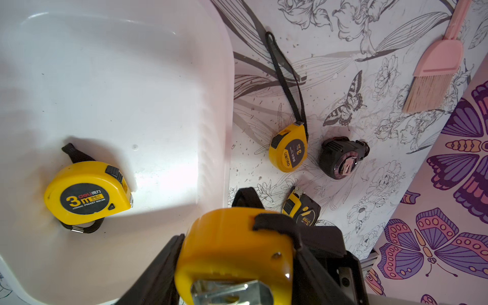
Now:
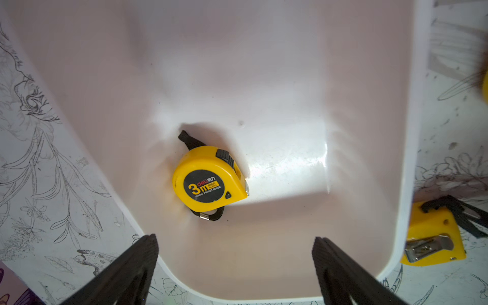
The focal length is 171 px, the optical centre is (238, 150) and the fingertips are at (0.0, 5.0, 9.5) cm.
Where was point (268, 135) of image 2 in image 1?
[157, 159]
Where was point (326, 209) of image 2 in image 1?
[193, 216]
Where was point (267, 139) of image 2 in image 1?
[156, 162]
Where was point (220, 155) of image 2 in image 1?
[109, 171]
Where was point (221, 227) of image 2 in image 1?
[95, 239]
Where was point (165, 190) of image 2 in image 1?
[33, 201]
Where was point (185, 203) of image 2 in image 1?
[56, 216]
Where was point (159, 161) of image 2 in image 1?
[30, 170]
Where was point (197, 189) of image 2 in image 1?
[77, 201]
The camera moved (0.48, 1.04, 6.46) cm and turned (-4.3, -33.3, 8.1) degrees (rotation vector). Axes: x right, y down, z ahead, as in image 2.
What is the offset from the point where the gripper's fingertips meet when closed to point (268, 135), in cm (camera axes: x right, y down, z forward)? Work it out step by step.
Same point in image 1: (157, 159)
Lens distortion: small, but non-square pixels can throw off triangulation
Depth ~ 14.7 cm
Right of the camera = (x - centre x) * depth / focal length = (268 - 238) * 14.7 / 171 = 2.6 cm
Down from the camera = (y - centre y) * depth / focal length = (135 - 150) * 14.7 / 171 = -1.3 cm
Offset = (right, down, depth) - fingertips = (2.6, -1.3, 14.7) - (0.0, 5.0, 9.5) = (2.6, -6.3, 5.2) cm
Between the fingers? no
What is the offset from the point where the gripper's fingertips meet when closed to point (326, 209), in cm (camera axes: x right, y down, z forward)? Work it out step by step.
Same point in image 1: (193, 216)
Lens distortion: small
Corrected for the turn = (193, 216) rotated by (4.3, 33.3, -8.1) degrees = (304, 202)
Disparity in x = 304 - 326 = -22 px
Pixels from centre = 304 - 238 = 66 px
Depth = (focal length * move right - pixels from centre * move ahead) / disparity = (171 * 0.48 - 66 * 6.46) / (-22) = (82.08 - 426.36) / (-22) = -344.28 / (-22) = 15.6 cm
Right of the camera ~ 8.1 cm
Down from the camera ~ 5.1 cm
Offset = (right, down, depth) - fingertips = (8.1, 5.1, 15.6) - (0.0, 5.0, 9.5) = (8.1, 0.1, 6.1) cm
Between the fingers? no
